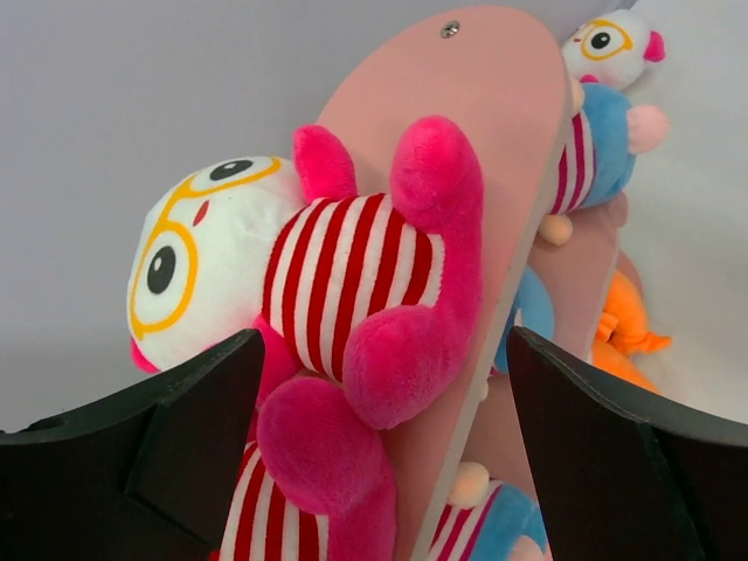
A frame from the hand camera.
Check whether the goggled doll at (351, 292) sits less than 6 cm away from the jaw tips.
Yes.
